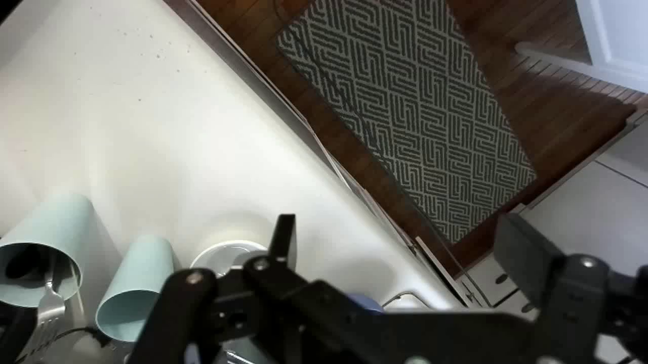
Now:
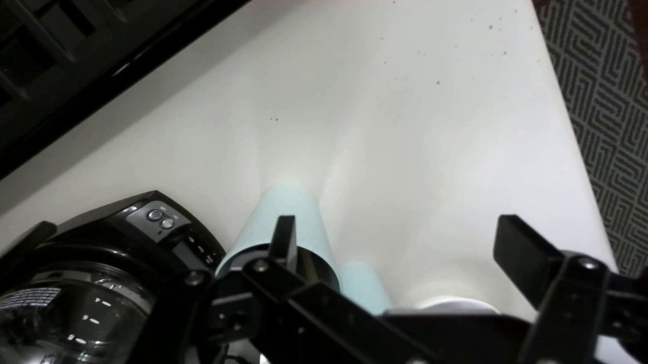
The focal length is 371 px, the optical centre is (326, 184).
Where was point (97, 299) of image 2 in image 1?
out of view
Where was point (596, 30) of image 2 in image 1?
out of view
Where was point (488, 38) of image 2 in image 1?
[162, 62]
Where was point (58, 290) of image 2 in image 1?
out of view
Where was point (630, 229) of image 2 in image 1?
[473, 142]
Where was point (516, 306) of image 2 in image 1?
hidden
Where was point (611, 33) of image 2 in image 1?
out of view
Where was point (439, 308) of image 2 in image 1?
[213, 251]
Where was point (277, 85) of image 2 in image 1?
[12, 123]
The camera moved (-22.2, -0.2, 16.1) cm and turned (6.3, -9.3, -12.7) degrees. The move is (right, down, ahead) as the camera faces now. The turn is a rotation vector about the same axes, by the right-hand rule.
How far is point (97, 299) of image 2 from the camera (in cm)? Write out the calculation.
Match in image 1: out of view, so can't triangulate
Depth ≈ 29.4 cm
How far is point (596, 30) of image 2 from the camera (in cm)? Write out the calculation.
Match in image 1: out of view, so can't triangulate
Depth ≈ 118.3 cm
